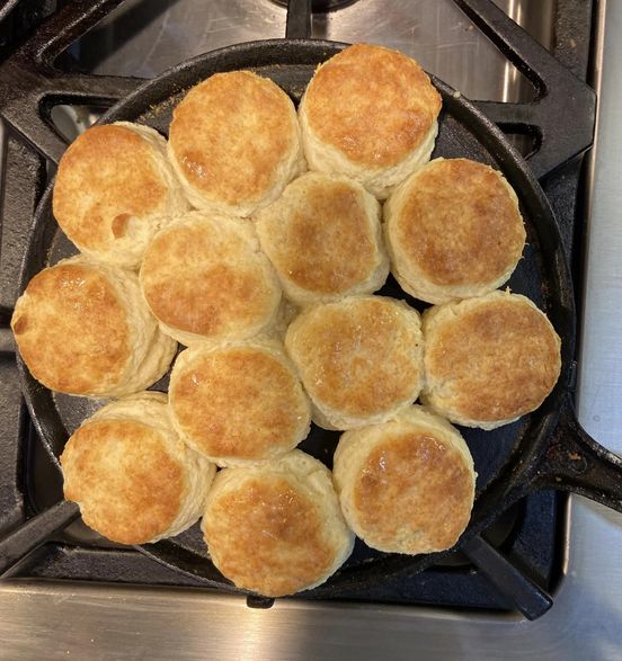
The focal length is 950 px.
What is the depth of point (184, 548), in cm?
46.7
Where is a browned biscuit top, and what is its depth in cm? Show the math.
Pixel: (358, 354)
Opposite edges: (285, 342), (420, 363)
Apparent size = √((420 - 285)² + (363 - 342)²) = 137 px
Real size ≈ 6.1 cm
Distance from the camera = focal length × real size / apparent size = 950 × 6.1 / 137 = 42.3 cm
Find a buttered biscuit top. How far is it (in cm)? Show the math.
Pixel: (453, 231)
Opposite edges: (421, 300), (485, 166)
Apparent size = √((485 - 421)² + (300 - 166)²) = 148 px
Real size ≈ 6.6 cm
Distance from the camera = focal length × real size / apparent size = 950 × 6.6 / 148 = 42.4 cm
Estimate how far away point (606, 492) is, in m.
0.451
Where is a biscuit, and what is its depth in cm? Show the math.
Pixel: (89, 331)
Opposite edges: (23, 294), (163, 373)
Apparent size = √((163 - 23)² + (373 - 294)²) = 161 px
Real size ≈ 7.3 cm
Distance from the camera = focal length × real size / apparent size = 950 × 7.3 / 161 = 43.1 cm
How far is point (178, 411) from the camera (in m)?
0.424
